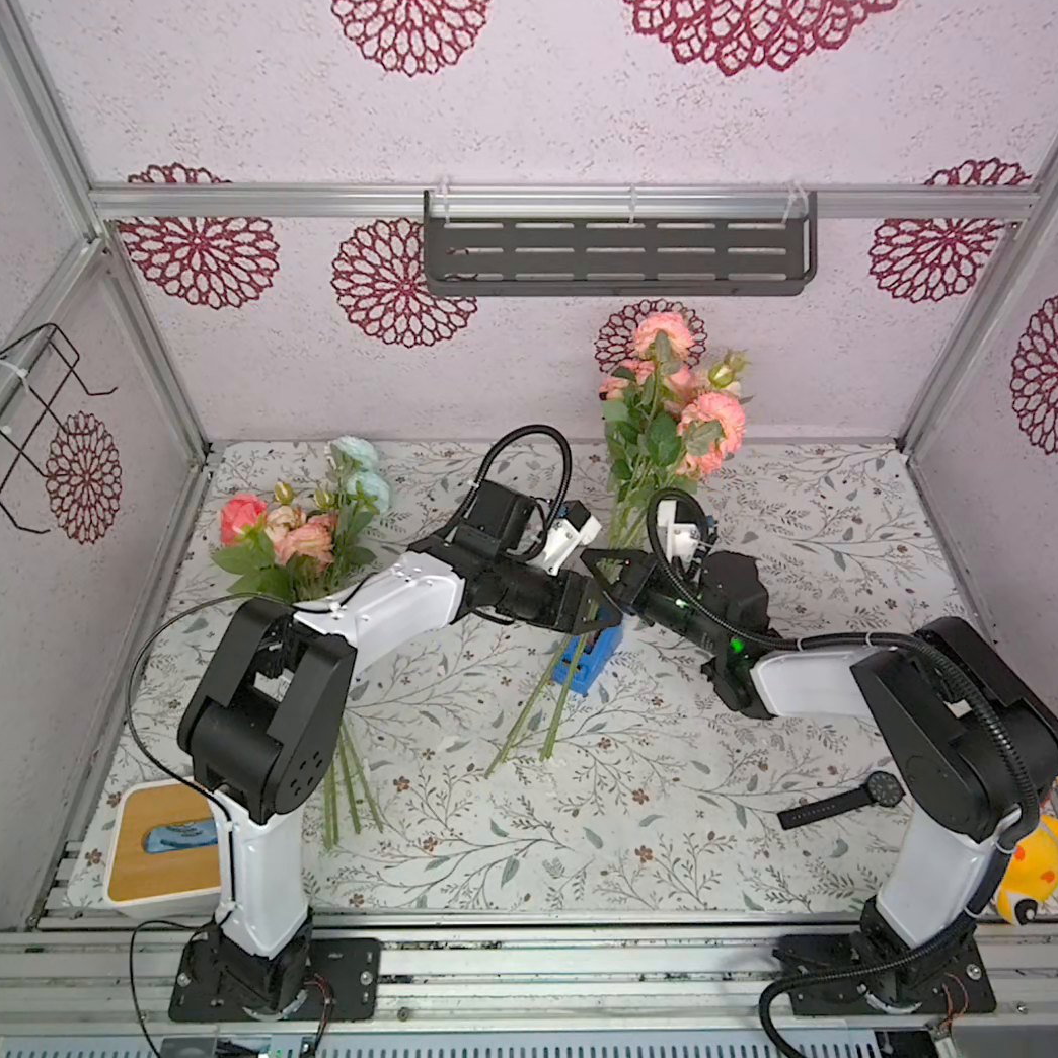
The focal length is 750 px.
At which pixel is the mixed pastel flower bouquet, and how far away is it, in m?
(309, 540), 1.009 m
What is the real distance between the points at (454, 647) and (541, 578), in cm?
23.8
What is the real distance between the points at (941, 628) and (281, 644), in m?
0.48
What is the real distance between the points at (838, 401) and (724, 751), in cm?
63.0
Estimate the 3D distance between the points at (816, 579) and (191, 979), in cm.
89.5
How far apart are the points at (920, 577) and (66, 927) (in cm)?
114.7
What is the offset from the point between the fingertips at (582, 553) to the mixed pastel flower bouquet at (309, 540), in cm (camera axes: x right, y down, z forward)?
-35.7, -1.2, 10.3
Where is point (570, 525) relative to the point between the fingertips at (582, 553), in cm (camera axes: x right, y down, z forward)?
-1.9, -3.5, -6.2
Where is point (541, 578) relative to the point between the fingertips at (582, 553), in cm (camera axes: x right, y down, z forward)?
-5.1, 2.2, -8.7
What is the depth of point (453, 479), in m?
1.20
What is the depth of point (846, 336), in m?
1.14
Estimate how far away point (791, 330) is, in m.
1.13
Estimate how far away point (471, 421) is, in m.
1.25
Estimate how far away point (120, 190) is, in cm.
94.1
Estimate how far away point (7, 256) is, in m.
0.82
